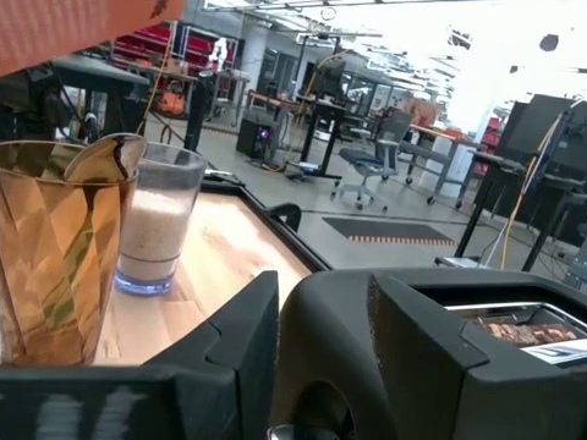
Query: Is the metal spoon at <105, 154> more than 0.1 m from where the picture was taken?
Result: Yep
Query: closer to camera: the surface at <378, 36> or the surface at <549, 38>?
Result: The surface at <549, 38>
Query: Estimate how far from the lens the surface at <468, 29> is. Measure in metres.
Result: Roughly 5.15 m
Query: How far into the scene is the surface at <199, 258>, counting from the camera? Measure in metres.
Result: Roughly 0.52 m
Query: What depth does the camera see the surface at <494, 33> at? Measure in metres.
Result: Roughly 5.01 m
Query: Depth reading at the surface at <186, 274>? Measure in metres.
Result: Roughly 0.47 m
